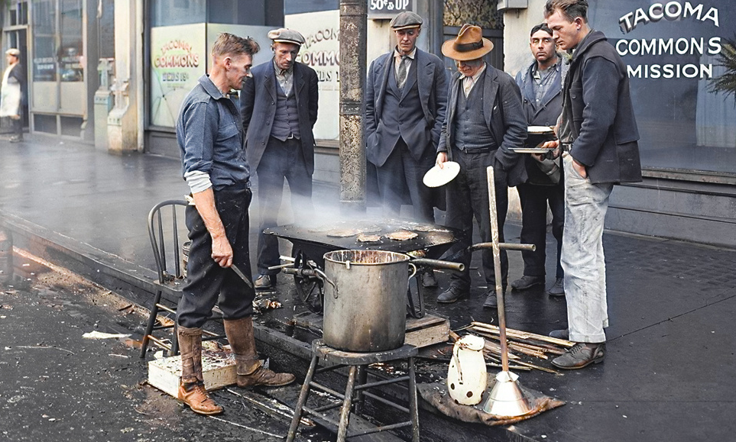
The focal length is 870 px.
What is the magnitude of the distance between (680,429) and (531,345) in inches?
53.8

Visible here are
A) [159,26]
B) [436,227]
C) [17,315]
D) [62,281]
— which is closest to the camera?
[436,227]

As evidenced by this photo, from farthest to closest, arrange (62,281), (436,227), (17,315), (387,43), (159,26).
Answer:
1. (159,26)
2. (387,43)
3. (62,281)
4. (17,315)
5. (436,227)

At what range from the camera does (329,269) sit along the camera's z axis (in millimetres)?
4598

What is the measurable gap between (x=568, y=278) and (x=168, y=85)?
43.2 ft

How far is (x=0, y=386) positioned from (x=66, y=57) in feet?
55.2

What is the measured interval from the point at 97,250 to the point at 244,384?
4.03 meters

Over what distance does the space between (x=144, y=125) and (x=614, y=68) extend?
14124mm

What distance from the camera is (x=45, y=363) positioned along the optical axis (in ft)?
19.8

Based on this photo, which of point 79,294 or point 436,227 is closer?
point 436,227

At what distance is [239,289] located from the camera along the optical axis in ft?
17.5

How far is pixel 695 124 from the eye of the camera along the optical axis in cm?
911

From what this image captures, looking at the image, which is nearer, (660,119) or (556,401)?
(556,401)

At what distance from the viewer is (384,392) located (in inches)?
200

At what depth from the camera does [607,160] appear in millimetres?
5105

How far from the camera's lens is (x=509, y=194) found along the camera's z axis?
33.9ft

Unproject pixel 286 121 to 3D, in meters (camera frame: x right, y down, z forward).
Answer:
(-0.68, -0.83, 7.27)

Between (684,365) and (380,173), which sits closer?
(684,365)

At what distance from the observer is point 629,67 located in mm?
9537

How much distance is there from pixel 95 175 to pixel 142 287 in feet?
23.6

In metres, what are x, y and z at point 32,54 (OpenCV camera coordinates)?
(-8.78, -4.36, 22.72)

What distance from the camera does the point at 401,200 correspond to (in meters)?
7.47

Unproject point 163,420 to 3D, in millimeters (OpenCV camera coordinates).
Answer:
(-1184, 1157, 5041)
